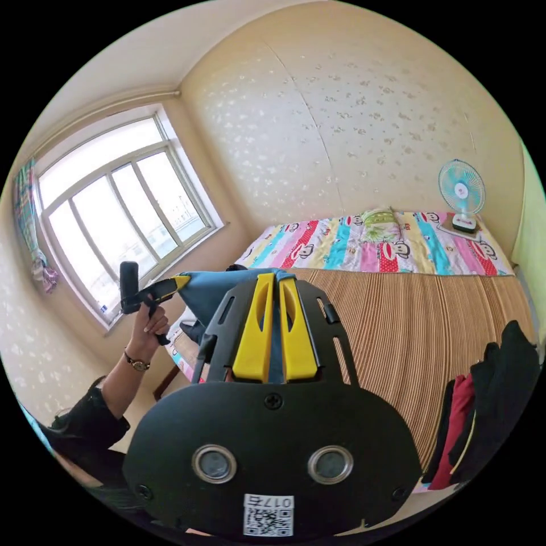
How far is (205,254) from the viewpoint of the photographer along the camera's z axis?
178.3cm

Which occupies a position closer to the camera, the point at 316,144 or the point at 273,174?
the point at 316,144

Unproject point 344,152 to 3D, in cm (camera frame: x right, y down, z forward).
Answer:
(59.7, -104.6, 99.8)

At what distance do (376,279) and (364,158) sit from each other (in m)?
1.026

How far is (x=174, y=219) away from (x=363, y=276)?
2077 millimetres

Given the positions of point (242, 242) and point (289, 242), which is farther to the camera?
point (242, 242)

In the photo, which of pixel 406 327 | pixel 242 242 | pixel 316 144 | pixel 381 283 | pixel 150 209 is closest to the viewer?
pixel 406 327

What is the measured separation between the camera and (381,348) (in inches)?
18.53

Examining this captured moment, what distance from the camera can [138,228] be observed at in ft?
4.409

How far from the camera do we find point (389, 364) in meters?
0.415

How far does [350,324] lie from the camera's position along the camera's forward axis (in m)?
0.610

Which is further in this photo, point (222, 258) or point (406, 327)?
point (222, 258)

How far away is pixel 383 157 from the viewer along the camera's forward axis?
85.1 centimetres

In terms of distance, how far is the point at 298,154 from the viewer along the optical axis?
1.210m

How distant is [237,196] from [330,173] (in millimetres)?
1224

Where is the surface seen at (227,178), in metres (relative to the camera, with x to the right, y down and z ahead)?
(-0.597, -1.300, 1.779)

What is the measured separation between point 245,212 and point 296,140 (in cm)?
114.7

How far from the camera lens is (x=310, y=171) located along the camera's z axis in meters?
1.269

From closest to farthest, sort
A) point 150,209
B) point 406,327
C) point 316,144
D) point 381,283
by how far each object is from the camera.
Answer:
1. point 406,327
2. point 381,283
3. point 316,144
4. point 150,209

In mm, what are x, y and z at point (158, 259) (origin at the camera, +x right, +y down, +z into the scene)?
(-1319, -219, 1544)

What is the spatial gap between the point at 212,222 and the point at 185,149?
106.3 centimetres

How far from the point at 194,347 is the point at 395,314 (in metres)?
1.079

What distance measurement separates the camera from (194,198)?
1.814m
